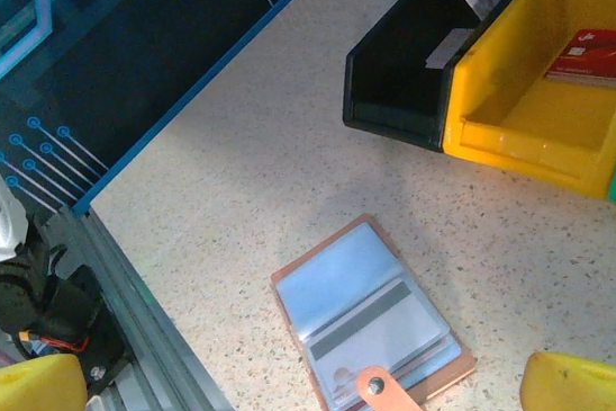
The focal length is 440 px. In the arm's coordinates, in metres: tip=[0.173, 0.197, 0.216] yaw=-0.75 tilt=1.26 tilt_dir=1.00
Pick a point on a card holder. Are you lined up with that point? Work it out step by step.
Card holder: pixel (367, 327)
Going straight down, the gripper lands: below the image
Error right in the image ≈ -0.050 m
Error up in the image ≈ 0.117 m
Image right, in the arm's axes = (cos(yaw), sin(yaw)) = (cos(-0.75), sin(-0.75)) = (0.732, -0.682)
Image up, in the arm's axes = (-sin(yaw), cos(yaw)) = (0.682, 0.732)
Move = error right · image right + error up · image up = -0.050 · (0.732, -0.682) + 0.117 · (0.682, 0.732) = (0.043, 0.120) m
Goal = tip + move = (0.173, 0.197) + (0.043, 0.120) = (0.216, 0.317) m
Distance to move = √(0.043² + 0.120²) = 0.127 m
Lined up (within 0.02 m)? 0.127 ≥ 0.02, so no
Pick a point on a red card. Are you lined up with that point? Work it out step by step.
Red card: pixel (603, 51)
Going straight down, the gripper lands: below the image
Error right in the image ≈ 0.181 m
Error up in the image ≈ 0.304 m
Image right, in the arm's axes = (cos(yaw), sin(yaw)) = (cos(-0.75), sin(-0.75)) = (0.732, -0.682)
Image up, in the arm's axes = (-sin(yaw), cos(yaw)) = (0.682, 0.732)
Move = error right · image right + error up · image up = 0.181 · (0.732, -0.682) + 0.304 · (0.682, 0.732) = (0.340, 0.099) m
Goal = tip + move = (0.173, 0.197) + (0.340, 0.099) = (0.513, 0.296) m
Distance to move = √(0.340² + 0.099²) = 0.354 m
Lined up (within 0.02 m)? 0.354 ≥ 0.02, so no
